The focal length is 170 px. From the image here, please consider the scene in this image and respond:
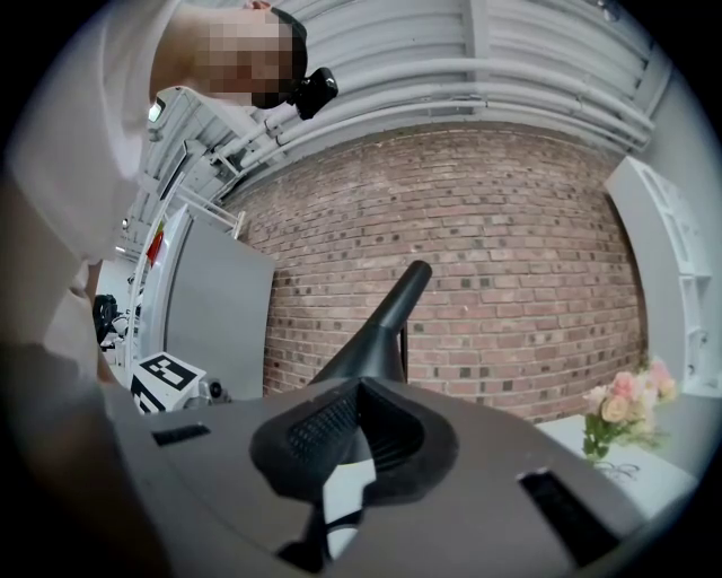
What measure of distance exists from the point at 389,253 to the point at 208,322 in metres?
0.83

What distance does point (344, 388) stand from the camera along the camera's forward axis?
3.77 inches

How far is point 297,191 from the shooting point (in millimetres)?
1130

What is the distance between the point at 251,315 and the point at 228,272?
23.4cm

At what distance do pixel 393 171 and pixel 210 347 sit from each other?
1.26 metres

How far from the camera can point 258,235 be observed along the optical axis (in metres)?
1.17

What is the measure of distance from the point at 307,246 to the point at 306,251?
1.14 inches

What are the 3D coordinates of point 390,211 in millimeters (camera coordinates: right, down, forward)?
(144, -382, 816)

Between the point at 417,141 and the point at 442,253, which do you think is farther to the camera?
the point at 417,141

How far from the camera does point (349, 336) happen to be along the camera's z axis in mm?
740

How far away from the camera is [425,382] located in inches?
23.25

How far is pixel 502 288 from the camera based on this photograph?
569 mm

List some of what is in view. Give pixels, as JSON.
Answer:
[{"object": "lamp", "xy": [372, 340]}]

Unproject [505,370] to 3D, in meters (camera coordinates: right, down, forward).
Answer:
(0.541, 0.315, 0.495)

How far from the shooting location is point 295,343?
82.9 cm

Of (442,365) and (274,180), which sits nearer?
(442,365)

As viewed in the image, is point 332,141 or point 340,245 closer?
point 340,245

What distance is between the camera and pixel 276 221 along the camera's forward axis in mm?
1120
